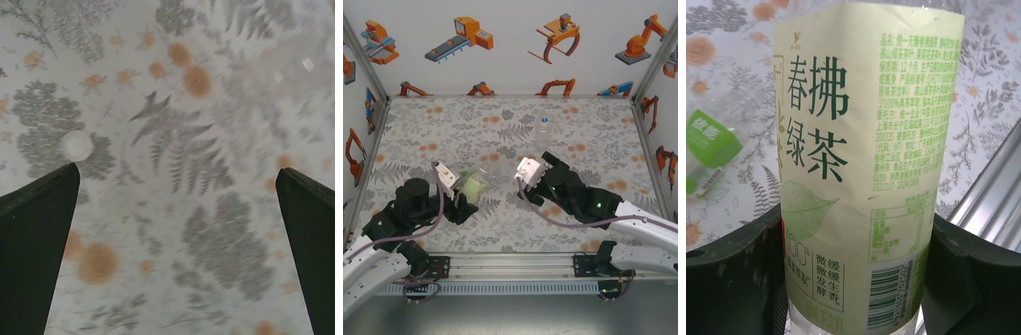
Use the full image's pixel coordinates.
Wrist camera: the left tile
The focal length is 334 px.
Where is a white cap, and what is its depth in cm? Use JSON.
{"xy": [75, 145], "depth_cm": 33.6}
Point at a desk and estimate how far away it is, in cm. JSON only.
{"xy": [189, 98], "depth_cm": 41.0}
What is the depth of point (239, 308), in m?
0.405
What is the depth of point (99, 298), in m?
0.327
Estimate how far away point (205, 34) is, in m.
0.437
